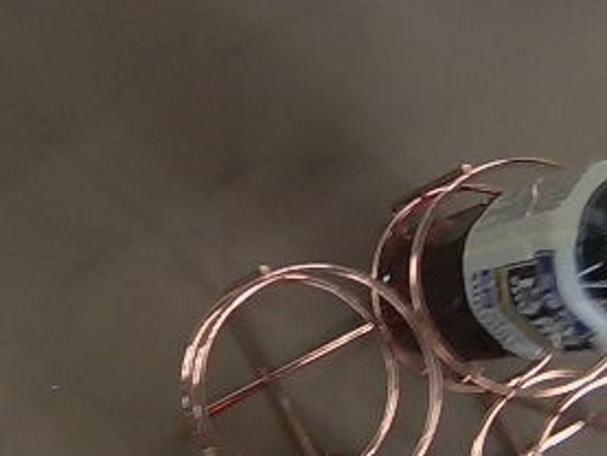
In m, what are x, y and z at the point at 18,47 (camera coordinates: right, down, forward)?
(-0.130, -0.082, 0.466)

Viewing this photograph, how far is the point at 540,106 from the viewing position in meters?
0.513

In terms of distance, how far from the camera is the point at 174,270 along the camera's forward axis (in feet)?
1.534

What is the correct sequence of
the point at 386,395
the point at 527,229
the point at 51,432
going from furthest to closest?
the point at 386,395 → the point at 51,432 → the point at 527,229

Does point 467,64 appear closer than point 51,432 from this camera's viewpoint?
No

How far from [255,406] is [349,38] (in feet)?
0.596

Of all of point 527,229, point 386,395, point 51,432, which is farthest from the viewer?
point 386,395

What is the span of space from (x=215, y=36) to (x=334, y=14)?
5.9cm

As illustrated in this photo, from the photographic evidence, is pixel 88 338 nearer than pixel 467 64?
Yes

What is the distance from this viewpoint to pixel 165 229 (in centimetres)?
46.9

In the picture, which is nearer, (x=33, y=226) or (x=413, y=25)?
(x=33, y=226)

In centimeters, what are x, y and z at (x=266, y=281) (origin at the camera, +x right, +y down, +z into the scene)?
(-1.7, 2.5, 46.9)

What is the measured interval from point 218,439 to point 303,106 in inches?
6.37

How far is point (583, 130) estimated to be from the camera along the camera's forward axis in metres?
0.516

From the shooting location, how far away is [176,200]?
0.472 m

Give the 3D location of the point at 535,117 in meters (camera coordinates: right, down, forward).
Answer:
(0.114, -0.054, 0.512)

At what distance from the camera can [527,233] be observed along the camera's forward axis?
0.341 m

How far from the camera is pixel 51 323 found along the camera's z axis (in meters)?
0.453

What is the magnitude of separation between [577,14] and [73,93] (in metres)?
0.253

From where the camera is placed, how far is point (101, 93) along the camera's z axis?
47.1cm

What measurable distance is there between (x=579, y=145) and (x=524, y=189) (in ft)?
0.542

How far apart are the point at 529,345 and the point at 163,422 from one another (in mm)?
180

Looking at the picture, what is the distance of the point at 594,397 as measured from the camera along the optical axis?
501 mm
